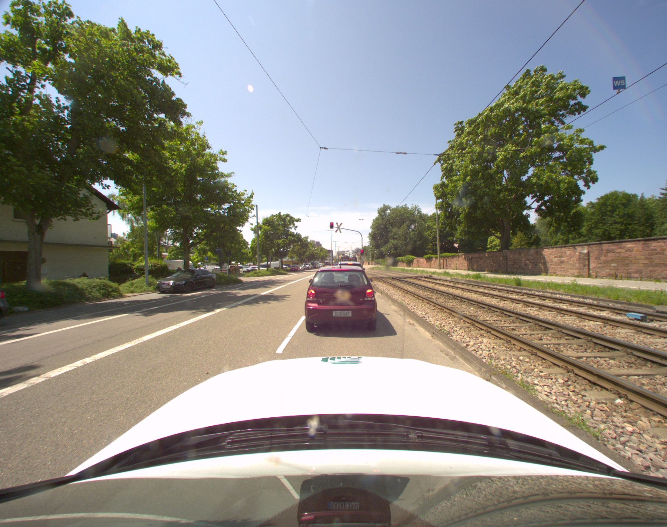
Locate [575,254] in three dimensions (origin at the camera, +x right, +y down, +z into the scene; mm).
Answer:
(14867, -478, 15653)

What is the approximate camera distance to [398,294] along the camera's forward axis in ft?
39.0

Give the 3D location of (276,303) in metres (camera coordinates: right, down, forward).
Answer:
(-2.36, 1.57, 9.58)

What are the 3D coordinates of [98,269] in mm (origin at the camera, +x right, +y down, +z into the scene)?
(-18866, 583, 19667)

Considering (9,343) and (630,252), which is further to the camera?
(630,252)

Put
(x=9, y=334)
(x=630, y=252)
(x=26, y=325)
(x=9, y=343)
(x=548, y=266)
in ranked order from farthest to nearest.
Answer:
(x=548, y=266) → (x=630, y=252) → (x=26, y=325) → (x=9, y=334) → (x=9, y=343)

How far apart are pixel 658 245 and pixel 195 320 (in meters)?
19.4

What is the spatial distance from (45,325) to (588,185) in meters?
29.4

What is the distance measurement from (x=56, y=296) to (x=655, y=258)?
26.7 m

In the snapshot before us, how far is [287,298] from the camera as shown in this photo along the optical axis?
10932mm

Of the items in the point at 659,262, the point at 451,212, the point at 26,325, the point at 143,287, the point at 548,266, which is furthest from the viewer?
the point at 451,212

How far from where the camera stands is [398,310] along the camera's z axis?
26.5ft

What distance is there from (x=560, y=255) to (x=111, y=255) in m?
38.7

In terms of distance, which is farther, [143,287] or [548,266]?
[548,266]

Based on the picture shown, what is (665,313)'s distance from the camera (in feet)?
21.6

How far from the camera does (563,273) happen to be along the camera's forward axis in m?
16.5

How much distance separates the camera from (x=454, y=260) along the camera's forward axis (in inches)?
1291

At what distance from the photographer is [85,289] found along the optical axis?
11.9 m

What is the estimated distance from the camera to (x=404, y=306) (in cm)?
808

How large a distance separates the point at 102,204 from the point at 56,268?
19.2ft

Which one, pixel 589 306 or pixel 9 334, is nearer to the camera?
pixel 9 334

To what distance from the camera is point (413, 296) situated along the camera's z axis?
11.0m

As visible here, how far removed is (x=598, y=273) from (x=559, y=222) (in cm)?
1128
